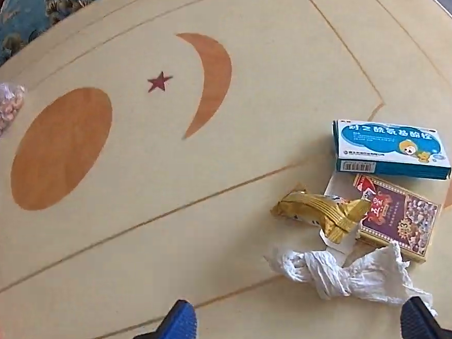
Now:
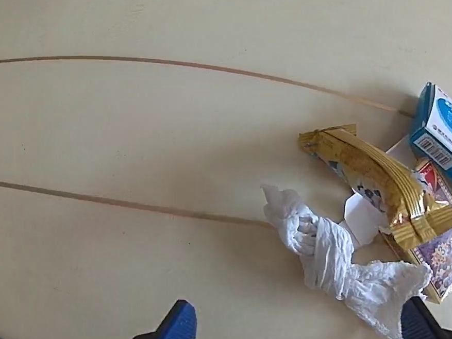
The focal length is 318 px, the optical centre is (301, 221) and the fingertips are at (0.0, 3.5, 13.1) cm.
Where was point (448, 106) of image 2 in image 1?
[352, 129]
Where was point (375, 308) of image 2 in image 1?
[379, 288]
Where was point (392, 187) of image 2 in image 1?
[320, 213]
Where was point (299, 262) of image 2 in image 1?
[312, 286]
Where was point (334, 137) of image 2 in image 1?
[286, 202]
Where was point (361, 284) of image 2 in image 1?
[354, 278]
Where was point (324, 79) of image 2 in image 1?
[268, 166]
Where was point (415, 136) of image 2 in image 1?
[338, 166]
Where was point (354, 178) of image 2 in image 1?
[308, 219]
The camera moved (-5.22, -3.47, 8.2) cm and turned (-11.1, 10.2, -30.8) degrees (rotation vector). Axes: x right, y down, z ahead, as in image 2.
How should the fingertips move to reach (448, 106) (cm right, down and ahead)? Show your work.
Match in image 1: (352, 129)
Lens distortion: too large to triangulate
Depth ≈ 20.2 cm
Right of the camera ≈ 10.7 cm
Down from the camera ≈ -8.3 cm
From the fingertips = (right, down, depth) − fingertips = (10.7, -8.3, 20.2) − (0.0, 3.5, 13.1) = (10.7, -11.8, 7.1) cm
Between the fingers? no
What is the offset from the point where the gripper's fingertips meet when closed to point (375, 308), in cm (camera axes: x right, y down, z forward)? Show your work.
Match in image 1: (379, 288)
Lens distortion: small
Without the rotation = (379, 288) rotated by (11.1, -10.2, 30.8) degrees = (295, 242)
Disparity in x = 295 − 375 = -80 px
Pixels from centre = 295 − 301 = -6 px
Depth = (focal length × move right − pixels from centre × move ahead) / disparity = (318 × (-5.22) − (-6) × 8.2) / (-80) = (-1659.96 − (-49.2)) / (-80) = -1610.76 / (-80) = 20.1 cm
Right of the camera ≈ 4.9 cm
Down from the camera ≈ 5.7 cm
From the fingertips = (right, down, depth) − fingertips = (4.9, 5.7, 20.1) − (0.0, 3.5, 13.1) = (4.9, 2.2, 7.0) cm
Between the fingers? no
